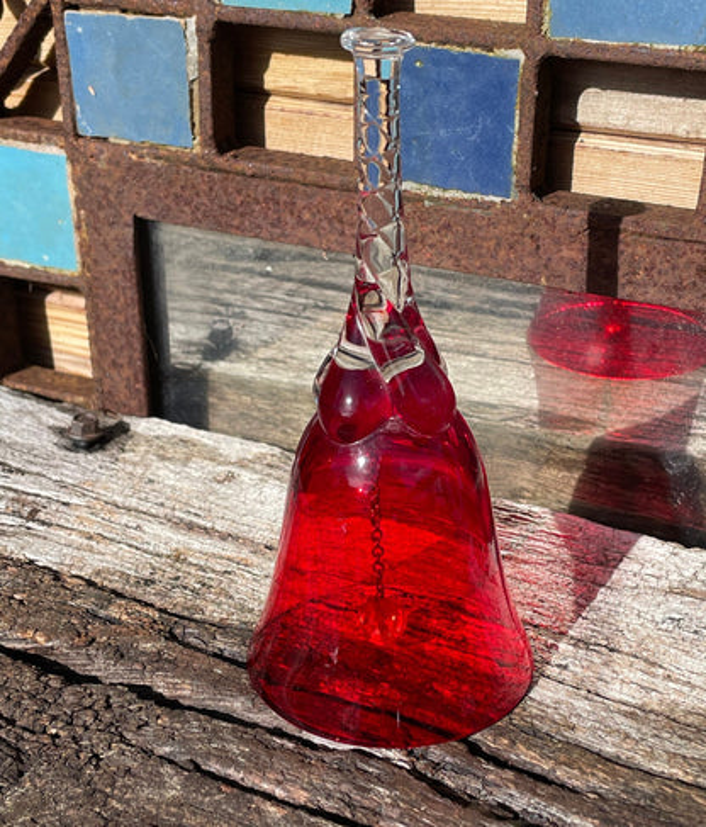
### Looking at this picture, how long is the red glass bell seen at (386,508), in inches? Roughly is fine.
11 in

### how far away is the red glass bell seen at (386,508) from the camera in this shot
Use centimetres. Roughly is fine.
69 cm

